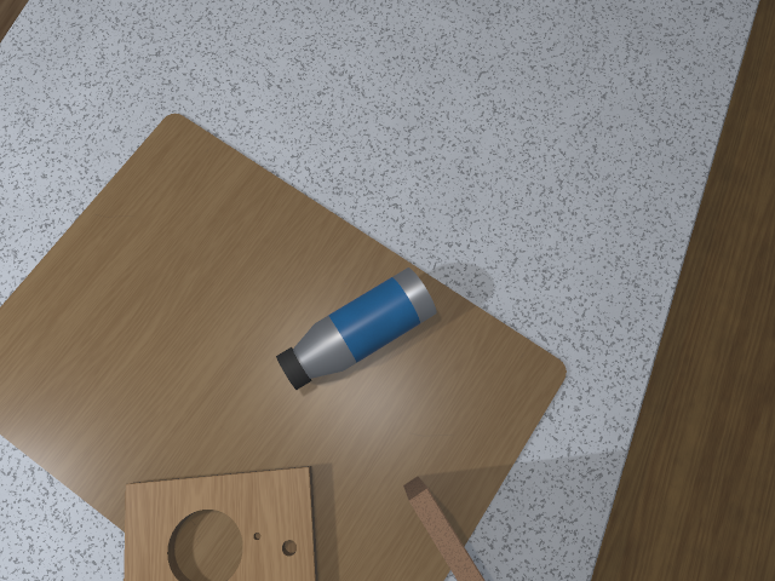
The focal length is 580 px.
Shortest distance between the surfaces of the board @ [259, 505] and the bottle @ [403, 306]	56 mm
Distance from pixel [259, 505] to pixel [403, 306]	177 mm
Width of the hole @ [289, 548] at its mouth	11 mm
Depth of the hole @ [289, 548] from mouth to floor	12 mm
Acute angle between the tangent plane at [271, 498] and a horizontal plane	0 deg
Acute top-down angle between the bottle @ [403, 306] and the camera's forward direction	57 deg
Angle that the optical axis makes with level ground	76 deg
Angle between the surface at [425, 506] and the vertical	90 deg
